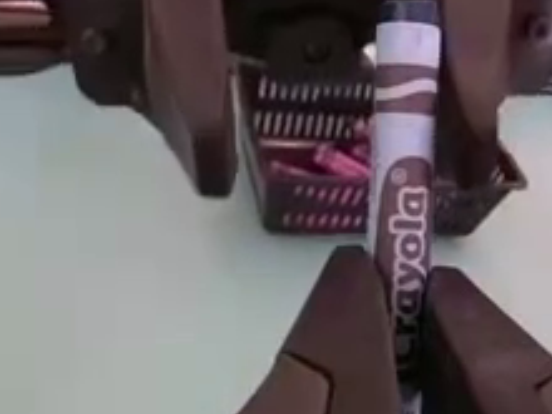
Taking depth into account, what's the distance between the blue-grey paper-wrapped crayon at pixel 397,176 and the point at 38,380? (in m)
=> Straight line: 0.285 m.
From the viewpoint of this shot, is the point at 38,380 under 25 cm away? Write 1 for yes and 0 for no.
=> 0
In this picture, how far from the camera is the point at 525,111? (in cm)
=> 62.2 cm from the camera.
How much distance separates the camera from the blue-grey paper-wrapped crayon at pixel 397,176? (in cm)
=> Close to 10.3 cm.
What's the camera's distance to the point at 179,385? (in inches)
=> About 14.5 in from the camera.
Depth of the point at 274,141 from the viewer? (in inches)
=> About 19.3 in.
